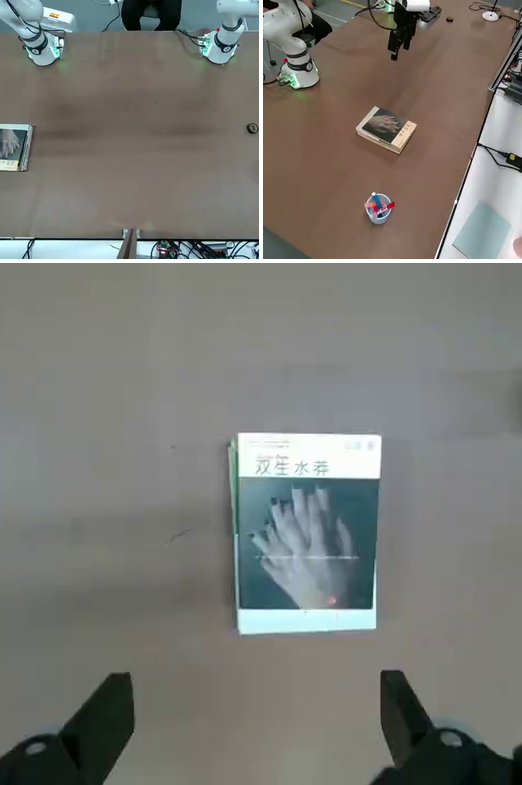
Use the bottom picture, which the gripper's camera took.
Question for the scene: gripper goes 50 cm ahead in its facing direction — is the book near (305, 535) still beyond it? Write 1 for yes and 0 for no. 0
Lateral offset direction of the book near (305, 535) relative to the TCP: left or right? right
